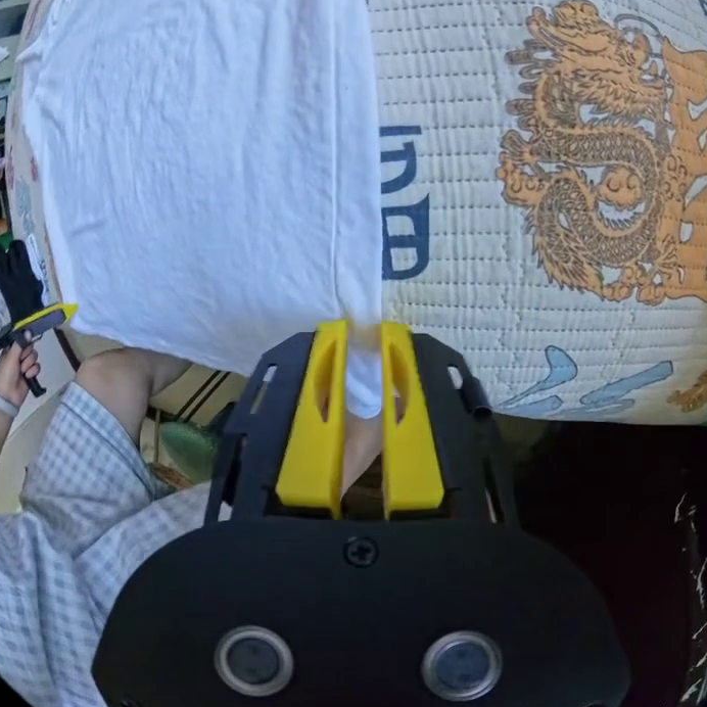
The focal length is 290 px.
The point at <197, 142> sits 0.136 m from the camera.
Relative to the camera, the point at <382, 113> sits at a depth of 0.104 m.
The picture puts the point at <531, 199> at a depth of 0.106 m.
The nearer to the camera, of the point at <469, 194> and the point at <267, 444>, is the point at <267, 444>.
